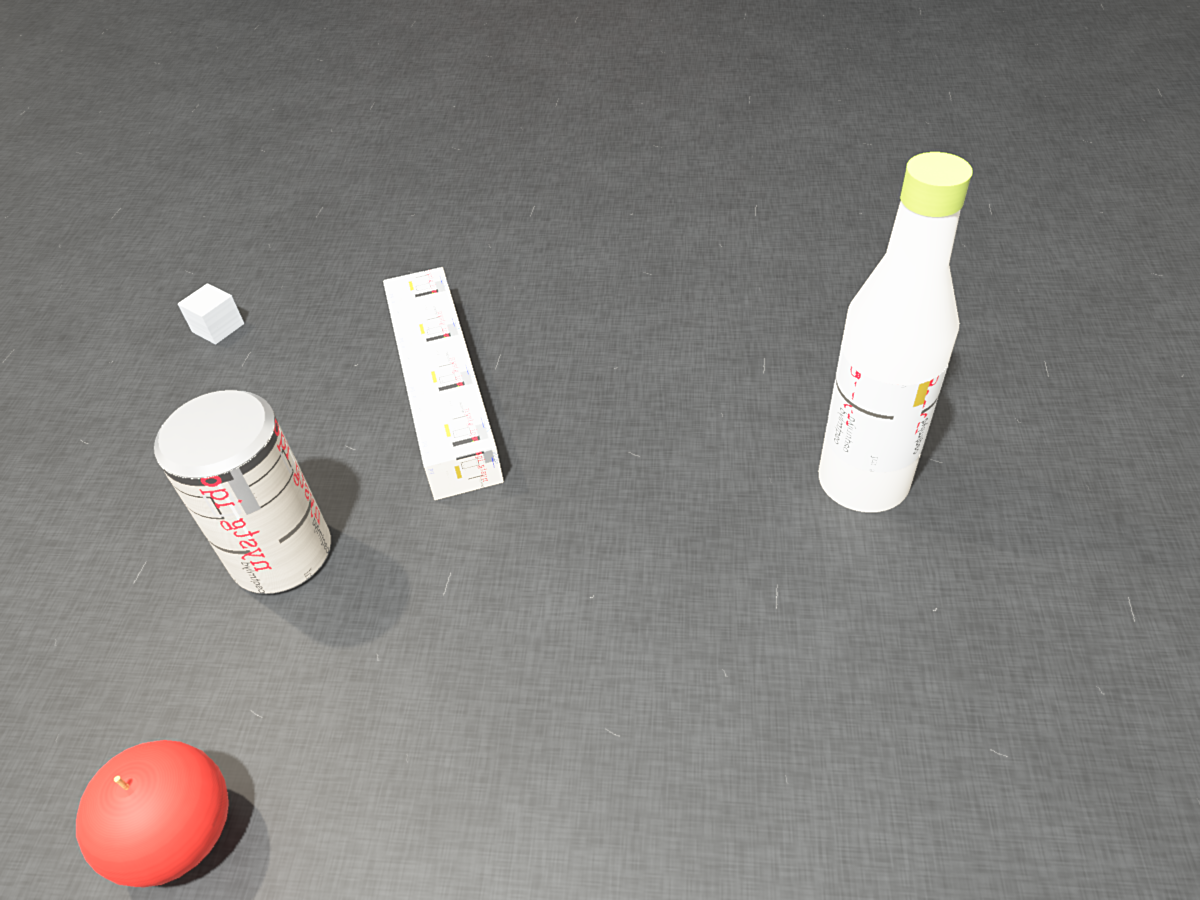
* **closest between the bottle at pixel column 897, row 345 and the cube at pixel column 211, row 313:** the bottle
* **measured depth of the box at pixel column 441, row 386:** 0.64 metres
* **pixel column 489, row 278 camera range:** 0.78 metres
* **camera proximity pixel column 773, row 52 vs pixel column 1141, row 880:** pixel column 1141, row 880
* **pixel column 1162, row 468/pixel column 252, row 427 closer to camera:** pixel column 252, row 427
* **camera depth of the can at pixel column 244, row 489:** 0.50 metres
